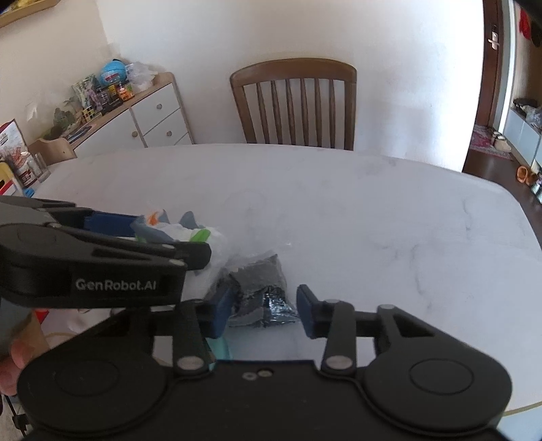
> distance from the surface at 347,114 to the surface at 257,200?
About 71.4 cm.
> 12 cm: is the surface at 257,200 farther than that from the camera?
Yep.
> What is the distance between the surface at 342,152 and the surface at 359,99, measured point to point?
About 70.9 cm.
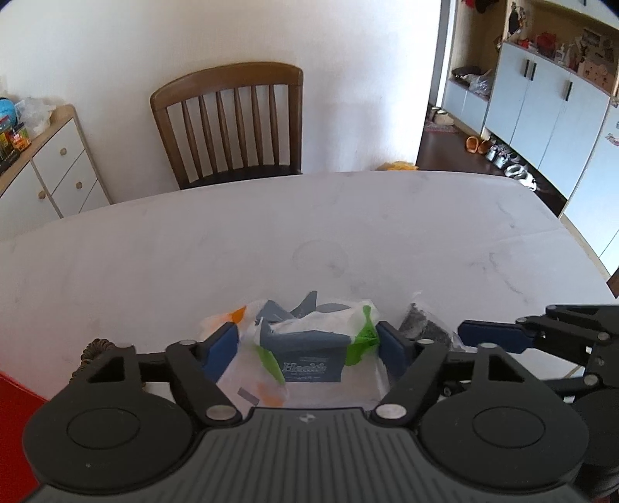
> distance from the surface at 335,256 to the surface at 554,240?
About 28.2 cm.
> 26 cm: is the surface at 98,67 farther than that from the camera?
Yep.
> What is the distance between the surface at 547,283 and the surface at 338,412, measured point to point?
About 28.9 cm.
